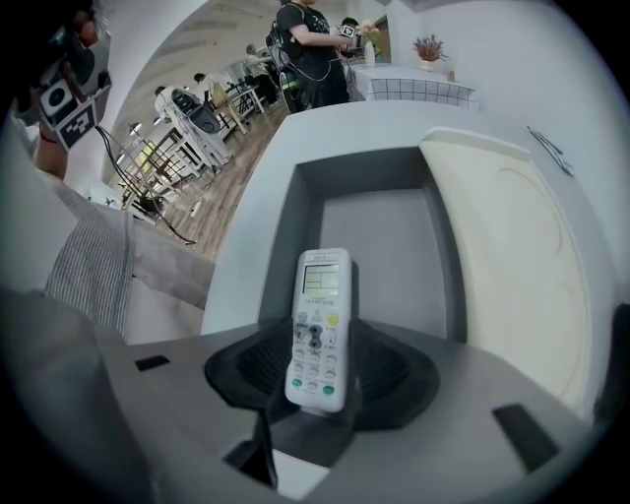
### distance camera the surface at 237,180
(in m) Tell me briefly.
The distance between the lens and the surface at 237,180 is 1.604 meters.

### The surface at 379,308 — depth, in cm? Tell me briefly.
The camera sees the surface at 379,308 at a depth of 11.5 centimeters.

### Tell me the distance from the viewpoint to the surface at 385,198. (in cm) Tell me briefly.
From where the picture was taken, the surface at 385,198 is about 15.6 centimeters away.

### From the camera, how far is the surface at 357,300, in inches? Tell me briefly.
From the viewpoint of this photo, the surface at 357,300 is 4.8 inches away.

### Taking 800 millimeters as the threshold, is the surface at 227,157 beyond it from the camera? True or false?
True.

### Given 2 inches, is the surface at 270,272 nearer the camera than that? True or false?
False.

